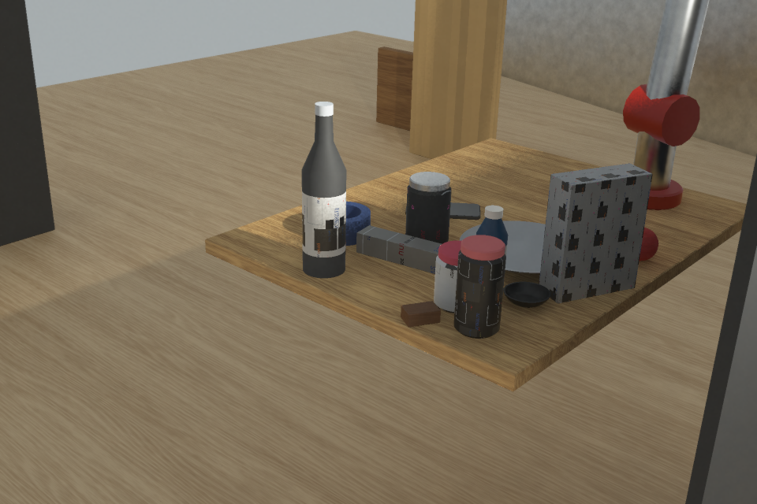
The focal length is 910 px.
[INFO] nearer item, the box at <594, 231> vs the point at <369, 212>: The box at <594, 231>.
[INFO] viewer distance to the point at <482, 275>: 1.35 m.
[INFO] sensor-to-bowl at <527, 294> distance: 1.53 m.
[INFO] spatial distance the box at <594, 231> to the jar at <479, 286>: 0.25 m.
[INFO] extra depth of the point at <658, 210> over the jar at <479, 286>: 0.56 m.
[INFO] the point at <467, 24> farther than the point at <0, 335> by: 1.34 m.
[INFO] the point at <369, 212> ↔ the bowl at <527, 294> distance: 0.37 m.
